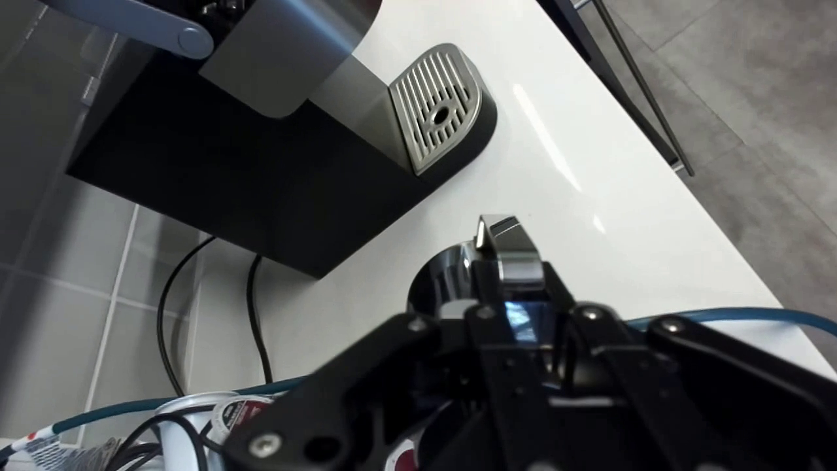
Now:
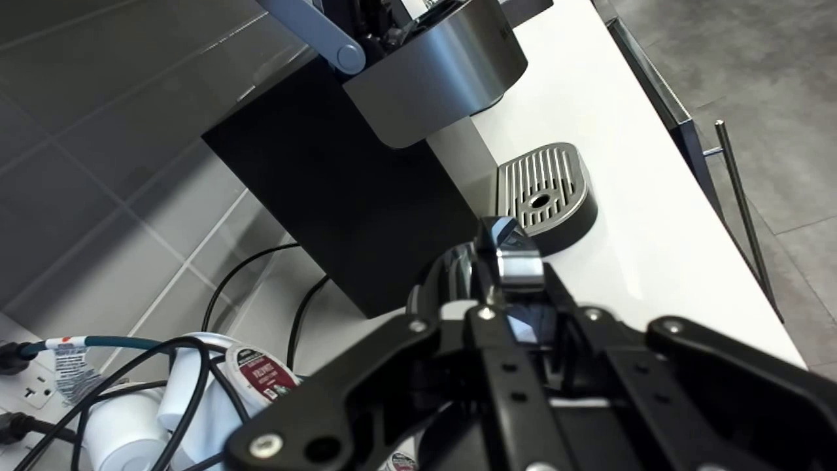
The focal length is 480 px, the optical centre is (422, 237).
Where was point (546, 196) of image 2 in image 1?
[445, 108]
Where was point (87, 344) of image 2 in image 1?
[56, 432]
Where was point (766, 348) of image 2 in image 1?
[671, 202]
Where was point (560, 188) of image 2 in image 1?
[455, 96]
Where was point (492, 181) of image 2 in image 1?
[387, 105]
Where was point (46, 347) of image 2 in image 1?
[14, 450]
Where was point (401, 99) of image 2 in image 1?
[268, 67]
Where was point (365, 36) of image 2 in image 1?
[200, 12]
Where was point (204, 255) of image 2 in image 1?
[128, 281]
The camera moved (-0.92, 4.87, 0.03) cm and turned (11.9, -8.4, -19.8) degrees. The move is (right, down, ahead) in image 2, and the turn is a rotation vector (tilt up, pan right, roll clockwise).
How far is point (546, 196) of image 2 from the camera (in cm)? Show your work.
In image 1: (445, 108)
Lens distortion: small
With the camera's turn undone = (445, 108) rotated by (-11.9, 8.4, 19.8) degrees = (539, 234)
Disparity in y = 234 - 196 = 38 px
Pixels from centre = 234 - 237 = -3 px
Depth = (focal length × move down - pixels from centre × move ahead) / disparity = (480 × 4.87 - (-3) × 0.03) / 38 = (2337.6 - (-0.09)) / 38 = 2337.69 / 38 = 61.5 cm
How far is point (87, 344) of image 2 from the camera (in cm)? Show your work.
In image 1: (56, 432)
Lens distortion: small
With the camera's turn undone = (56, 432) rotated by (-11.9, 8.4, 19.8) degrees = (75, 403)
Disparity in y = 403 - 344 = 59 px
Pixels from centre = 403 - 237 = 166 px
Depth = (focal length × move down - pixels from centre × move ahead) / disparity = (480 × 4.87 - 166 × 0.03) / 59 = (2337.6 - 4.98) / 59 = 2332.62 / 59 = 39.5 cm
